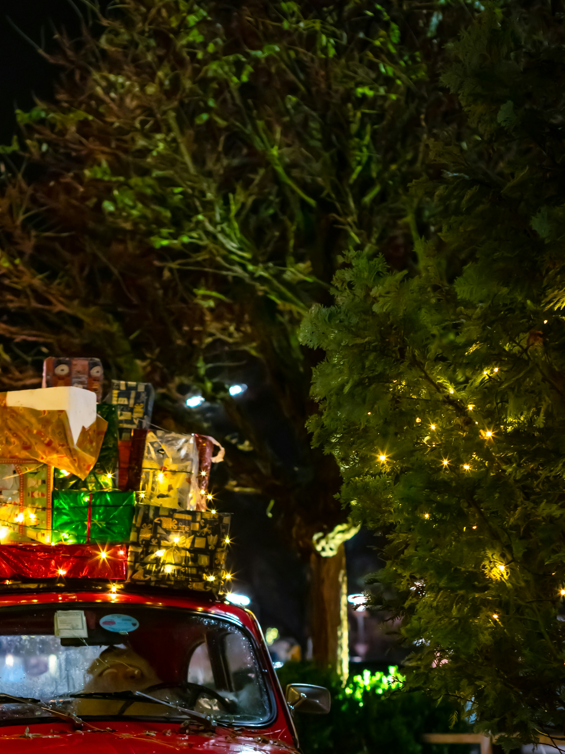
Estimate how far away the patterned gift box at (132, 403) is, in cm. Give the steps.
Endpoints: (127, 381), (127, 435)
True size: about 27.2 cm
Size in pixels = 435 - 381 = 54 px
Focal length: about 1400 px
Distance from the camera = focal length * true size / size in pixels = 1400 * 27.2 / 54 = 705.2 cm
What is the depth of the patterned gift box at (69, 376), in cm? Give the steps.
Endpoints: (42, 379), (103, 379)
True size: about 30.8 cm
Size in pixels = 103 - 42 = 61 px
Distance from the camera = focal length * true size / size in pixels = 1400 * 30.8 / 61 = 706.9 cm
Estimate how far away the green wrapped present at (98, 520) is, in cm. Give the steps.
Endpoints: (51, 516), (133, 517)
True size: about 38.6 cm
Size in pixels = sqrt((133 - 51)^2 + (517 - 516)^2) = 82 px
Distance from the camera = focal length * true size / size in pixels = 1400 * 38.6 / 82 = 659.0 cm
